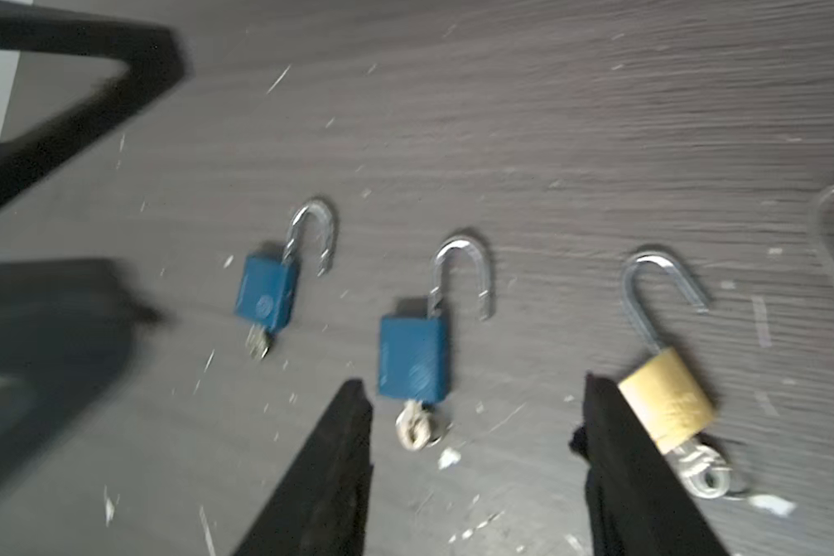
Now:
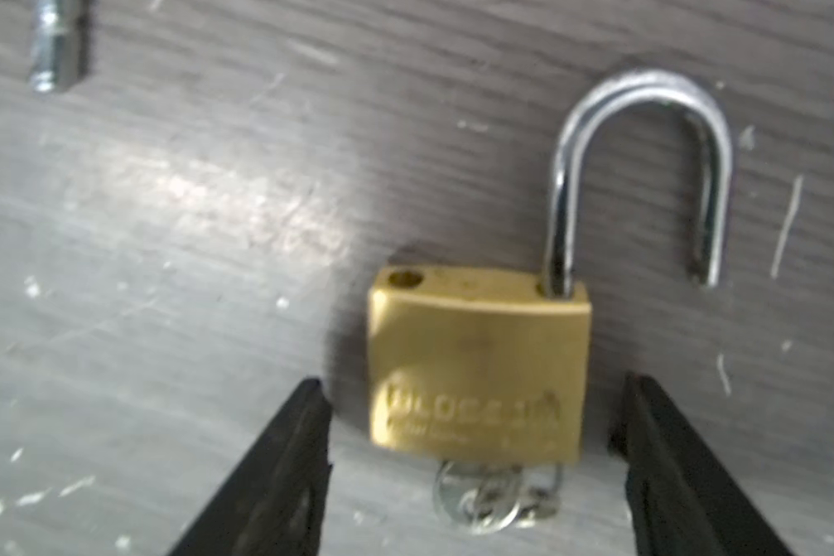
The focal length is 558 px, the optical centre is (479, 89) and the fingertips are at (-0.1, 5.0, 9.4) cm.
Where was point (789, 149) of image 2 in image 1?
[747, 285]
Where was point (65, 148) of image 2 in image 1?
[488, 344]
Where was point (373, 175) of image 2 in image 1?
[593, 332]
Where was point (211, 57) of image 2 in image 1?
[531, 298]
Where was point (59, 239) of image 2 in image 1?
[487, 383]
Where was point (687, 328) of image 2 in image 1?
[738, 380]
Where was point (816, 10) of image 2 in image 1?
[732, 229]
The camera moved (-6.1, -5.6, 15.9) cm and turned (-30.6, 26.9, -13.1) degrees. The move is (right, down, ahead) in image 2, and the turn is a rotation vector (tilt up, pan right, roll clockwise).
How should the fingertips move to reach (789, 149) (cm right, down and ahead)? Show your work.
In image 1: (747, 285)
Lens distortion: small
With the camera's turn undone = (747, 285) rotated by (30.6, -26.9, 13.1) degrees = (447, -8)
Disparity in x = 447 - 789 = -342 px
Pixels from centre = 447 - 479 = -32 px
Depth = (focal length * move right - pixels from centre * move ahead) / disparity = (558 * (-6.1) - (-32) * 15.9) / (-342) = (-3403.8 - (-508.8)) / (-342) = -2895 / (-342) = 8.5 cm
Right of the camera = (x - centre x) * depth / focal length = (789 - 479) * 8.5 / 558 = 4.7 cm
Down from the camera = (y - centre y) * depth / focal length = (149 - 89) * 8.5 / 558 = 0.9 cm
From the fingertips = (right, down, depth) - fingertips = (4.7, 0.9, 8.5) - (-0.1, 5.0, 9.4) = (4.8, -4.1, -0.9) cm
Between the fingers? no
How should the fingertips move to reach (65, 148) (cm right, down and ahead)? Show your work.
In image 1: (488, 344)
Lens distortion: small, but non-square pixels can throw off triangulation
Depth ~ 9.3 cm
Right of the camera = (x - centre x) * depth / focal length = (65 - 479) * 9.3 / 558 = -6.9 cm
Down from the camera = (y - centre y) * depth / focal length = (148 - 89) * 9.3 / 558 = 1.0 cm
From the fingertips = (right, down, depth) - fingertips = (-6.9, 1.0, 9.3) - (-0.1, 5.0, 9.4) = (-6.8, -4.0, -0.1) cm
Between the fingers? no
